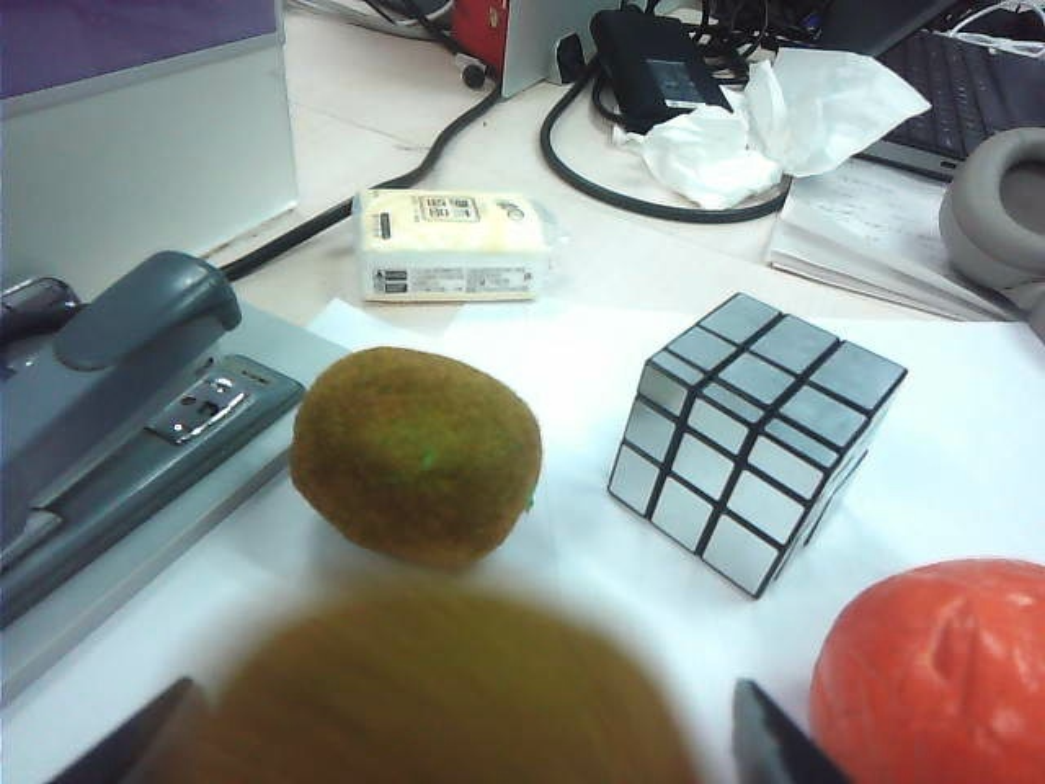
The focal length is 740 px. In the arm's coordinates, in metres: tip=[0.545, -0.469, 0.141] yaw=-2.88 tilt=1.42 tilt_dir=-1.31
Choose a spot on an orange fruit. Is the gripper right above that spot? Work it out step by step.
Orange fruit: at (939, 670)
Spot straight below the gripper: below the picture
Offset right in the picture ≈ 0.086 m
Offset up in the picture ≈ 0.028 m
Picture right, in the arm's axes = (cos(yaw), sin(yaw)) = (cos(-2.88), sin(-2.88)) = (-0.966, -0.259)
Picture up, in the arm's axes = (-sin(yaw), cos(yaw)) = (0.259, -0.966)
Move = offset right · picture right + offset up · picture up = 0.086 · (-0.966, -0.259) + 0.028 · (0.259, -0.966) = (-0.076, -0.049) m
Target = tip + move = (0.545, -0.469) + (-0.076, -0.049) = (0.469, -0.518) m
Distance to move = √((-0.076)² + (-0.049)²) = 0.090 m
Lined up (within 0.02 m)? 0.090 ≥ 0.02, so no
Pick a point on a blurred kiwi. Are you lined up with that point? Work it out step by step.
Blurred kiwi: at (443, 688)
Spot straight below the gripper: below the picture
Offset right in the picture ≈ -0.010 m
Offset up in the picture ≈ 0.050 m
Picture right, in the arm's axes = (cos(yaw), sin(yaw)) = (cos(-2.88), sin(-2.88)) = (-0.966, -0.259)
Picture up, in the arm's axes = (-sin(yaw), cos(yaw)) = (0.259, -0.966)
Move = offset right · picture right + offset up · picture up = -0.010 · (-0.966, -0.259) + 0.050 · (0.259, -0.966) = (0.023, -0.046) m
Target = tip + move = (0.545, -0.469) + (0.023, -0.046) = (0.568, -0.515) m
Distance to move = √(0.023² + (-0.046)²) = 0.051 m
Lined up (within 0.02 m)? 0.051 ≥ 0.02, so no
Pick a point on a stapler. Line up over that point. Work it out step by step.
Stapler: at (115, 410)
Spot straight below the gripper: below the picture
Offset right in the picture ≈ -0.100 m
Offset up in the picture ≈ 0.098 m
Picture right, in the arm's axes = (cos(yaw), sin(yaw)) = (cos(-2.88), sin(-2.88)) = (-0.966, -0.259)
Picture up, in the arm's axes = (-sin(yaw), cos(yaw)) = (0.259, -0.966)
Move = offset right · picture right + offset up · picture up = -0.100 · (-0.966, -0.259) + 0.098 · (0.259, -0.966) = (0.122, -0.069) m
Target = tip + move = (0.545, -0.469) + (0.122, -0.069) = (0.667, -0.538) m
Distance to move = √(0.122² + (-0.069)²) = 0.140 m
Lined up before the move (within 0.02 m)? 0.140 ≥ 0.02, so no
